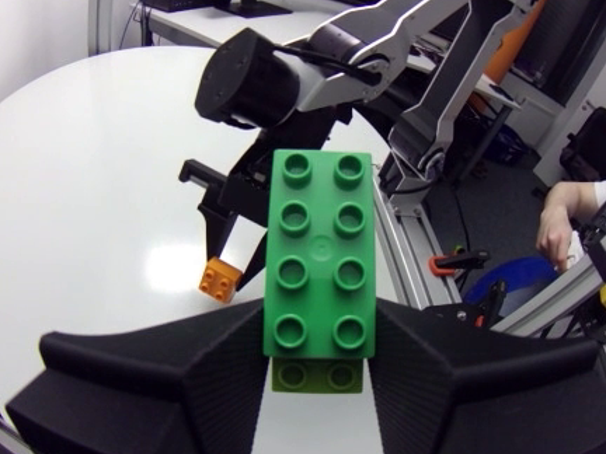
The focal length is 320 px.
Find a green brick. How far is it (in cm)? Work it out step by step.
Position in the image: (320, 244)
Endpoints: (319, 152), (319, 358)
Apparent span = 358 - 152 = 206 px
Physical span ~ 6.4 cm
Depth = focal length * physical span / apparent span = 320 * 6.4 / 206 = 9.9 cm
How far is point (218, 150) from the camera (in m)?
0.513
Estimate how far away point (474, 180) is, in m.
2.107
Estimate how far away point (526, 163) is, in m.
2.777
